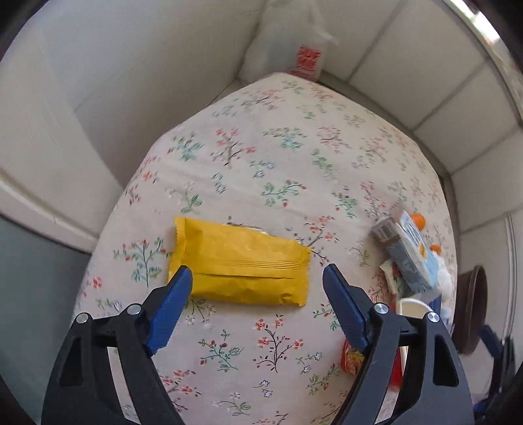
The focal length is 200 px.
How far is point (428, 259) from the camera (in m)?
0.191
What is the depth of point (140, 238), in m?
0.166
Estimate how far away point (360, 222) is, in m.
0.231
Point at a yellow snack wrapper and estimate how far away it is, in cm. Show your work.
Pixel: (235, 264)
Opposite edges: (233, 302), (245, 228)
Apparent size = sqrt((245 - 233)**2 + (302 - 228)**2) = 75 px
Physical size ~ 6.6 cm
Distance = focal length * physical size / apparent size = 200 * 6.6 / 75 = 17.6 cm
